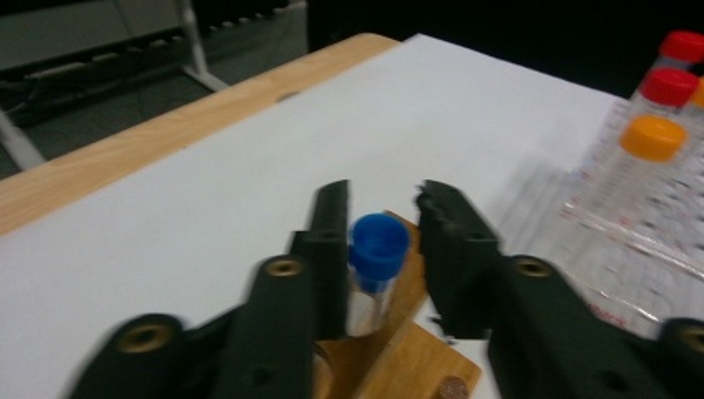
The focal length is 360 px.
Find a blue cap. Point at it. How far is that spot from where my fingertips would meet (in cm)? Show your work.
Where the fingertips would meet: at (382, 224), depth: about 11.4 cm
Blue cap: at (379, 233), depth: about 9.0 cm
Forward = object depth - fingertip depth = 9.0 - 11.4 = -2.4 cm
Right of the fingertips: about -0.3 cm
Down from the fingertips: about 0.1 cm
Total distance = sqrt(forward^2 + right^2 + down^2) = sqrt((-2.4)^2 + (-0.3)^2 + 0.1^2) = 2.4 cm
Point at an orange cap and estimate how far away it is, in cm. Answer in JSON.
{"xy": [653, 137], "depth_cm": 14.6}
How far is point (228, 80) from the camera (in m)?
1.694
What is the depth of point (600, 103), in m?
0.416
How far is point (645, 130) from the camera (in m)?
0.149
